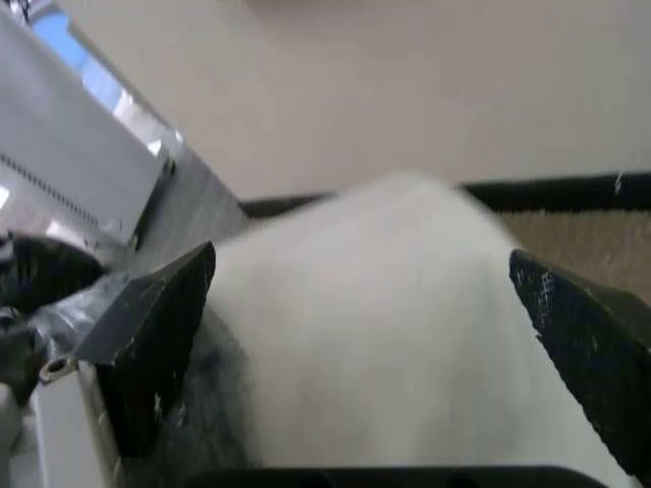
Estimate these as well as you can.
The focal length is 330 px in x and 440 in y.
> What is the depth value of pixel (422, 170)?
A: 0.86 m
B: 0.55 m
B: 0.55 m
